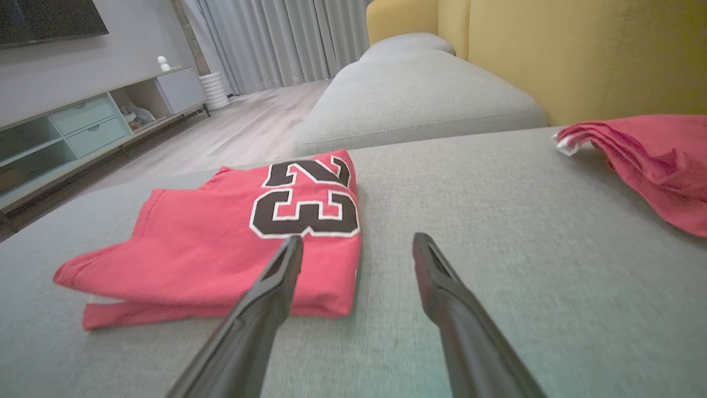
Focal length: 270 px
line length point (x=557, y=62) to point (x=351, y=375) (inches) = 27
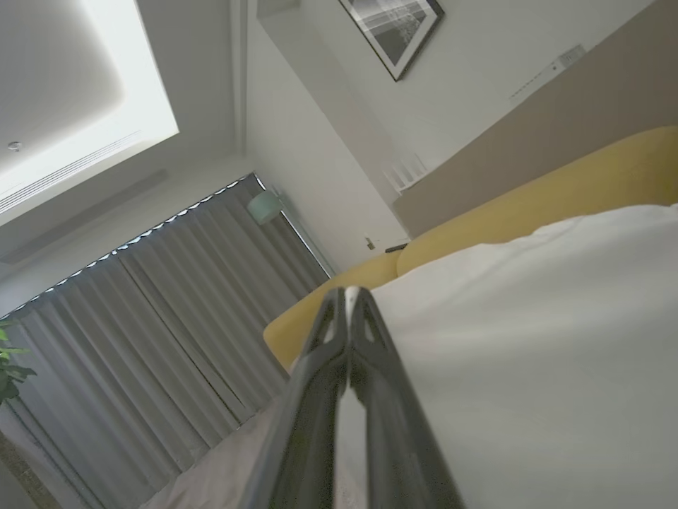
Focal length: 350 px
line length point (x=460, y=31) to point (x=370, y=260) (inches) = 46
